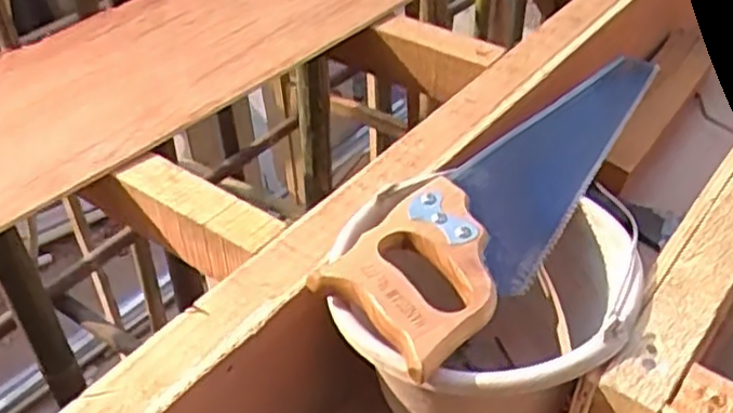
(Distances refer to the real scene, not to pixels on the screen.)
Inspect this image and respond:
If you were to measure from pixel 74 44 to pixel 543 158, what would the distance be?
23.44 inches

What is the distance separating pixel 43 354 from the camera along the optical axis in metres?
1.600

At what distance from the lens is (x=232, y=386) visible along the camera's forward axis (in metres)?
0.597

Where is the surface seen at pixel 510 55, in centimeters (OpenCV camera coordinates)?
(17.3, -18.1, 91.0)

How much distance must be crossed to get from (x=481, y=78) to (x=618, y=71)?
0.163 meters

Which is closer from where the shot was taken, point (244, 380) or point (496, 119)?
point (244, 380)

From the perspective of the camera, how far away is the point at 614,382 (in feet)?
1.752

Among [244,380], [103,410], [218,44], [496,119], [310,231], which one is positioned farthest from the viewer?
[218,44]

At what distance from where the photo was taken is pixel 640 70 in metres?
0.889

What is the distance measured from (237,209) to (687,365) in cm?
40.9

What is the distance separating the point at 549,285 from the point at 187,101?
443 mm

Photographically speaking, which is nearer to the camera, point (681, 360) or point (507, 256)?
point (681, 360)

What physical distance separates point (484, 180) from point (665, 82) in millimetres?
518

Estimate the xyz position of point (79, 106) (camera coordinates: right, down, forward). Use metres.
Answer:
(-0.312, -0.109, 0.826)

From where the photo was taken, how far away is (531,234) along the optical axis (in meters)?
0.644

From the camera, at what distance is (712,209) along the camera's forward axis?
67.6cm

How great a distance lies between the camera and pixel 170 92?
0.841 metres

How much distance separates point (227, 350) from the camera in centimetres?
57.7

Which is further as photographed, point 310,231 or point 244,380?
point 310,231

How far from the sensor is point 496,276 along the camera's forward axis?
59.5 centimetres

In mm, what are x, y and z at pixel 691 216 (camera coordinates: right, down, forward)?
(287, 9, 671)

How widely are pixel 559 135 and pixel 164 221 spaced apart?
406 millimetres

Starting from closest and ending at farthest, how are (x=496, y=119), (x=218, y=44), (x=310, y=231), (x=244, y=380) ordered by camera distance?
(x=244, y=380) → (x=310, y=231) → (x=496, y=119) → (x=218, y=44)
